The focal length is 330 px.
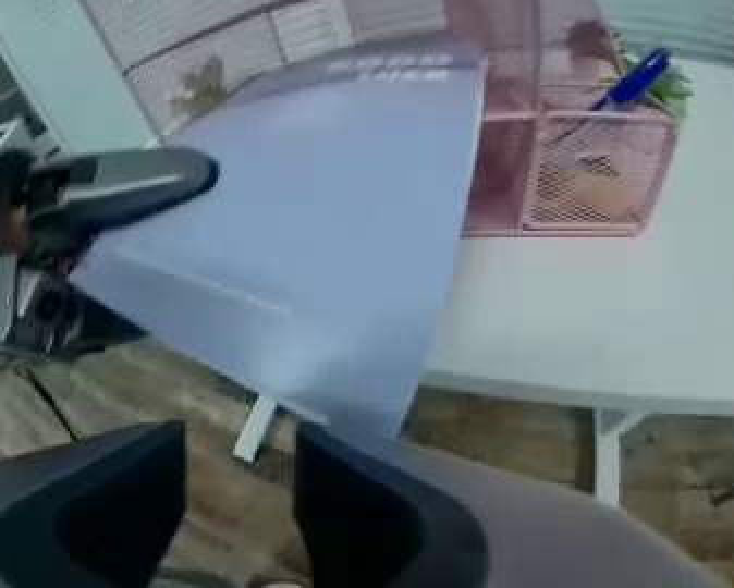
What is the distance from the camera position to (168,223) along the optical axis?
13.5 cm

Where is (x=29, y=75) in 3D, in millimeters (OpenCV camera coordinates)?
(-1070, -764, 572)

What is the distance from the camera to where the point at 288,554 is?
774 millimetres

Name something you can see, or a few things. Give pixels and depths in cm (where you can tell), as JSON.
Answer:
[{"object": "notebook", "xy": [299, 229], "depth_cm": 12.7}, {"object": "low pink mesh basket", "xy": [600, 179]}, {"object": "blue pen", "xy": [637, 77]}]

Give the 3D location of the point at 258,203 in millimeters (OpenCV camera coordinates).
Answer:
(-47, -40, 137)

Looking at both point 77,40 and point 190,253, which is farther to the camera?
point 77,40

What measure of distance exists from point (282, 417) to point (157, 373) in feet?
1.914

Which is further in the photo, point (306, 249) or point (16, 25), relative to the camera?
point (16, 25)

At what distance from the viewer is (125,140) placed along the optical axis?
772 mm

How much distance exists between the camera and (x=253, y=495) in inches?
33.72

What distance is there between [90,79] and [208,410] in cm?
117.2

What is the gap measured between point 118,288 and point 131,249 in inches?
0.92

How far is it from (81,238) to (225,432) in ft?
3.355

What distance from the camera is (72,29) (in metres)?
0.490

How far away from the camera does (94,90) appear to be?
0.641 metres

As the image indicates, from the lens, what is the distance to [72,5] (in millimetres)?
440

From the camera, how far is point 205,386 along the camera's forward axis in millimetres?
1085
